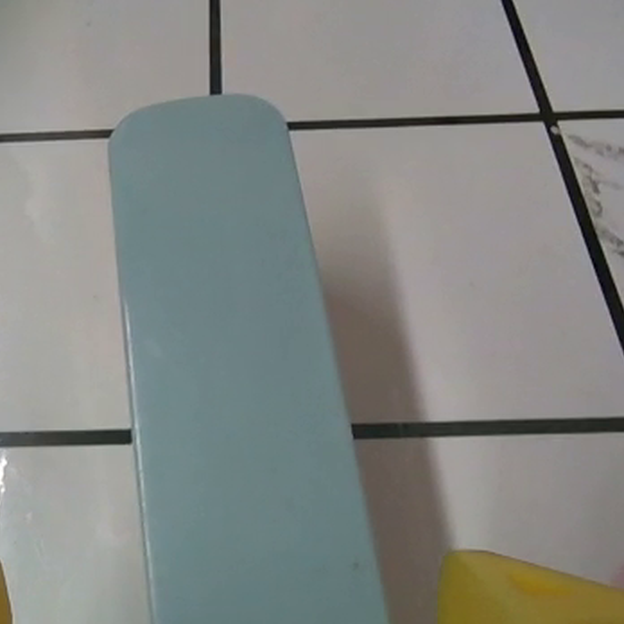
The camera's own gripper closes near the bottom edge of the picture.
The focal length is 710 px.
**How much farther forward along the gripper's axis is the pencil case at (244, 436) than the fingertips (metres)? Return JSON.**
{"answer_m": 0.016}

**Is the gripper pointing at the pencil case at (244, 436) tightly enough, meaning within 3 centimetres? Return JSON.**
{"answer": true}

